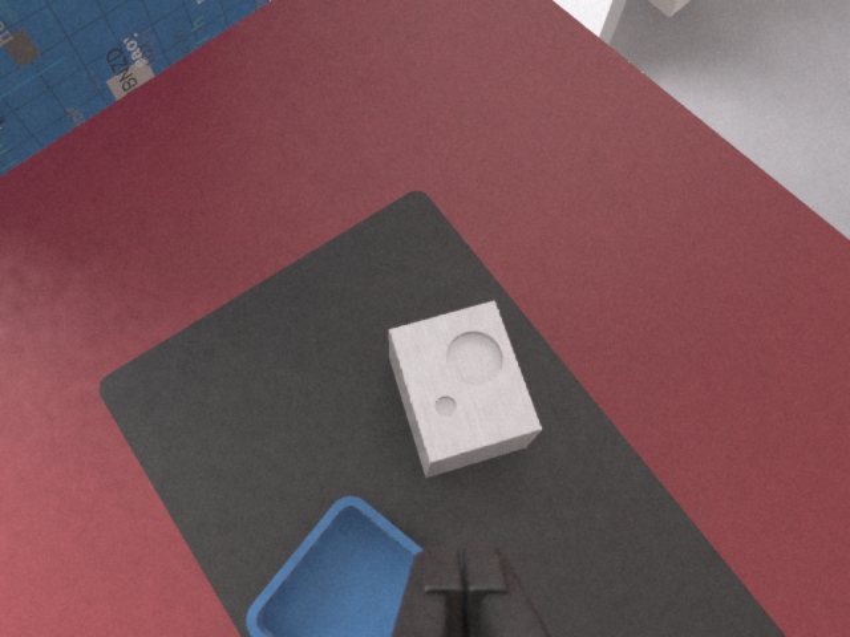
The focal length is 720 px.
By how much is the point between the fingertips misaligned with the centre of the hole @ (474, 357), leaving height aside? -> Approximately 122 mm
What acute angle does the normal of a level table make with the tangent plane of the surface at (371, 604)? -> Approximately 90 deg
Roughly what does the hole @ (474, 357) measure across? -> Approximately 31 mm
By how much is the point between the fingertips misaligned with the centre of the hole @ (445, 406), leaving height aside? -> Approximately 92 mm
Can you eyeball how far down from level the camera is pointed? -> Approximately 69 deg
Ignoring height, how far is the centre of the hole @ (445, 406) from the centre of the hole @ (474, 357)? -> Approximately 31 mm
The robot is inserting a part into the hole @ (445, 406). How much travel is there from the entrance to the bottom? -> Approximately 4 mm
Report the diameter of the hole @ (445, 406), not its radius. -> Approximately 11 mm
